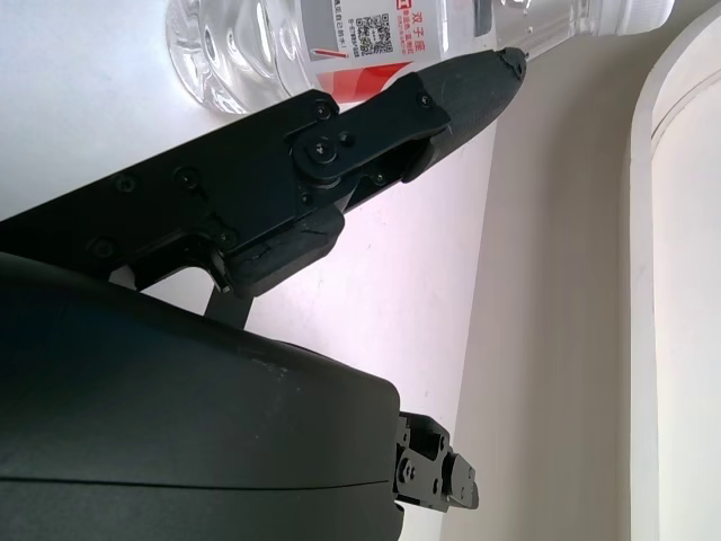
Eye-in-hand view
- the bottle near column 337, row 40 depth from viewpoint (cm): 17.5
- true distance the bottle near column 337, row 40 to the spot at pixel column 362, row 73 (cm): 1.6
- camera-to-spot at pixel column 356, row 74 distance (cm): 18.2
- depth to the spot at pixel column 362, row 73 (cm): 18.1
